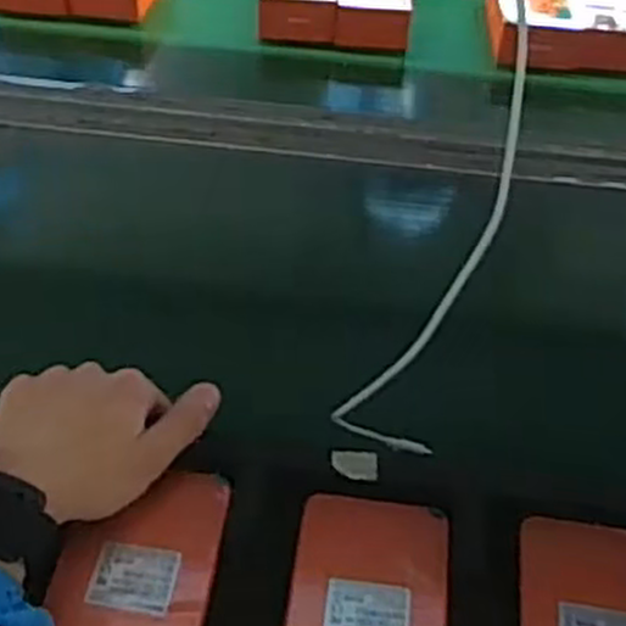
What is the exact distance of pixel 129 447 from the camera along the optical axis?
478mm

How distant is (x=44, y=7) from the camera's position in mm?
1256

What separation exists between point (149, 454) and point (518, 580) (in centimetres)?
19.6

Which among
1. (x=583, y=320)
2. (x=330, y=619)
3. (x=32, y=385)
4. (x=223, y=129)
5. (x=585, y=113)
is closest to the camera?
(x=330, y=619)

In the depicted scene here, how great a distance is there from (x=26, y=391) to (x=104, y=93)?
0.657 metres

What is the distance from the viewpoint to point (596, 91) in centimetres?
123.7

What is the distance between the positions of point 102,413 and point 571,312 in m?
1.429

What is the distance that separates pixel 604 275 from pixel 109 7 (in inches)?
37.96

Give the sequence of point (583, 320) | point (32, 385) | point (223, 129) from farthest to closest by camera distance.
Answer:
1. point (583, 320)
2. point (223, 129)
3. point (32, 385)

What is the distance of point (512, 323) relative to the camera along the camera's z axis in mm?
1891

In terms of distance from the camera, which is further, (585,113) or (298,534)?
(585,113)

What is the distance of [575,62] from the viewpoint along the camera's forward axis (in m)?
1.244

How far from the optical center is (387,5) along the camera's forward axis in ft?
3.938

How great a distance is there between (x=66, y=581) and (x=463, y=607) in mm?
192

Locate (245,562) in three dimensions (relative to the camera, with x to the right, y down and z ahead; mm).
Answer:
(-33, 124, 471)

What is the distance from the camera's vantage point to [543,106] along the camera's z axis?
4.177 feet

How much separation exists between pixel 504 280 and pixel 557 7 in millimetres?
743

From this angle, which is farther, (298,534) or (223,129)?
(223,129)

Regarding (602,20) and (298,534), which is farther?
(602,20)

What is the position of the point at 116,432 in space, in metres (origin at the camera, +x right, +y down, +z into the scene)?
(-0.097, 0.059, 0.471)

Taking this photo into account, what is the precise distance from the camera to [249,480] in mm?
502

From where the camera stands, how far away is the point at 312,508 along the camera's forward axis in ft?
1.621

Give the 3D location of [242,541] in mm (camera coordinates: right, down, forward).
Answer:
(-35, 115, 479)
